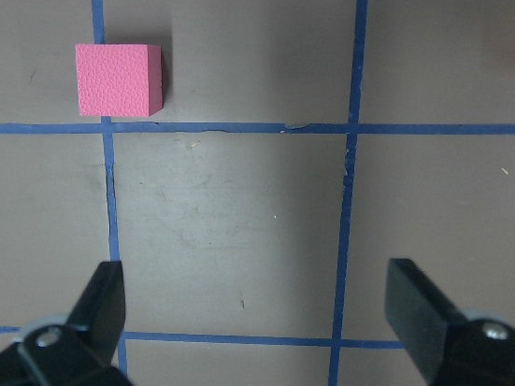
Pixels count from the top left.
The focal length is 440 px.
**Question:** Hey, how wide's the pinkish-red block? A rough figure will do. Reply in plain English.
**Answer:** The real-world width of the pinkish-red block is close to 7 centimetres.

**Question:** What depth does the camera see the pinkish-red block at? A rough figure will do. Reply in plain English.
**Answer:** In camera coordinates, the pinkish-red block has a depth of 36 centimetres.

